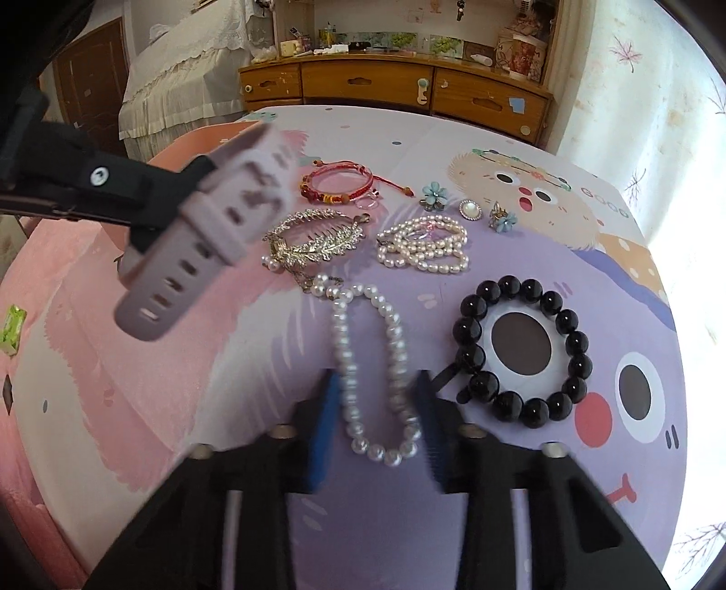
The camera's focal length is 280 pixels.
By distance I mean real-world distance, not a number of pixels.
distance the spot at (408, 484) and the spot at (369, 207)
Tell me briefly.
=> 18.8 centimeters
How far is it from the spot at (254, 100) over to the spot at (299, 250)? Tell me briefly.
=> ~122.6 centimeters
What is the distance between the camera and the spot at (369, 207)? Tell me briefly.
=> Estimated at 20.7 centimeters.
